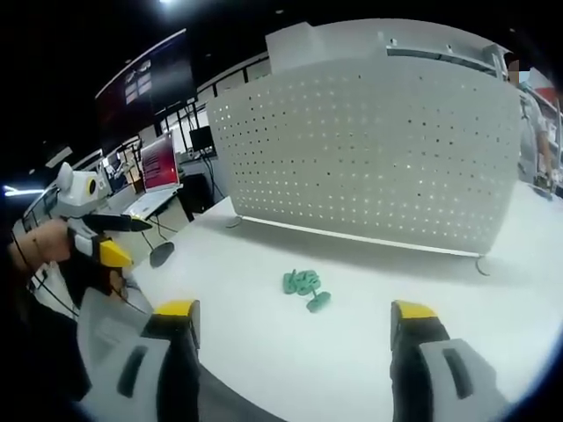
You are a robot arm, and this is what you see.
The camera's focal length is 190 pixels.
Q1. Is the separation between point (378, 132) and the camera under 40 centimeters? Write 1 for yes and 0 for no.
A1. 1

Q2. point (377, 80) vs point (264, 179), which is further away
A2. Point (264, 179)

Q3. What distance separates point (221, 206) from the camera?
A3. 69.5 centimeters

